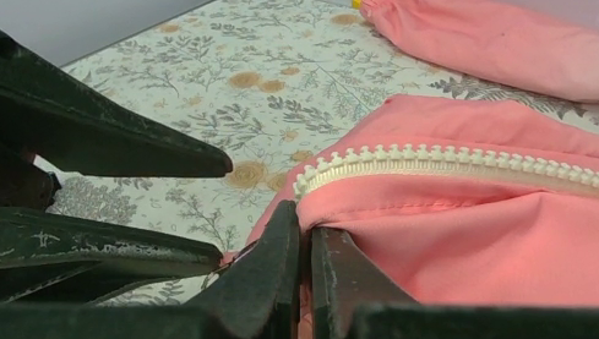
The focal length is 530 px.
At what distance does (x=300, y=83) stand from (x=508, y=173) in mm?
482

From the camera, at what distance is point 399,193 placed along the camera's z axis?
122 mm

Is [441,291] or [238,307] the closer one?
[238,307]

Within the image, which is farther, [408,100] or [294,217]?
[408,100]

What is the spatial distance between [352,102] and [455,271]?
43.7cm

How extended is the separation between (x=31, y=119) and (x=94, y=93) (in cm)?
2.1

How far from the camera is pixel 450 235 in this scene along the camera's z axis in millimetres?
125

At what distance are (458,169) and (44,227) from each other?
114 mm

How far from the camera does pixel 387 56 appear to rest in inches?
24.84

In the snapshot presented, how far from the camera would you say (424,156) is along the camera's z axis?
124 millimetres

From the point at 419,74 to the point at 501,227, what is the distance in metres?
0.49

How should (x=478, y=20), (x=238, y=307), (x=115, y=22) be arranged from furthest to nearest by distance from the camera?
(x=115, y=22) → (x=478, y=20) → (x=238, y=307)

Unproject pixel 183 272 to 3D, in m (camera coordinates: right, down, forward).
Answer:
(-0.038, 0.033, 0.173)

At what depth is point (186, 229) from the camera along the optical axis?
0.43m

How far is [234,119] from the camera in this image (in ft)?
1.82

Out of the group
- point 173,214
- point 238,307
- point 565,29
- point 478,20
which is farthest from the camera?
point 478,20

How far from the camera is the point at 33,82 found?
16.4 cm

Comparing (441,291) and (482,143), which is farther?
(482,143)

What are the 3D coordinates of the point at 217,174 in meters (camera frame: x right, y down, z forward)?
(-0.029, 0.002, 0.192)

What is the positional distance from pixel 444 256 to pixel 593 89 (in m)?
0.42

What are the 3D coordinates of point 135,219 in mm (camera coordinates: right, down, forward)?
(-136, 41, 445)

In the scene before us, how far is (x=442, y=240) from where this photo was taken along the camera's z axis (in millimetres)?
125

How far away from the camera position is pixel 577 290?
0.12m
